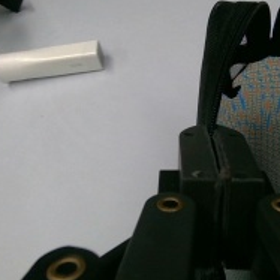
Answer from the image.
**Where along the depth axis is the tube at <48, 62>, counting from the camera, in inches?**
10.8 inches

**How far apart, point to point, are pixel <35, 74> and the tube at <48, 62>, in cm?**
1.8 centimeters

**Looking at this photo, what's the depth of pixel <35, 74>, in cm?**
28.4 centimeters

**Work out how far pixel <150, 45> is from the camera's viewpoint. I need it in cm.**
28.8 centimeters

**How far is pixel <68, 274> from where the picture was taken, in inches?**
2.3 inches

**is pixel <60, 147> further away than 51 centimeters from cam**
No

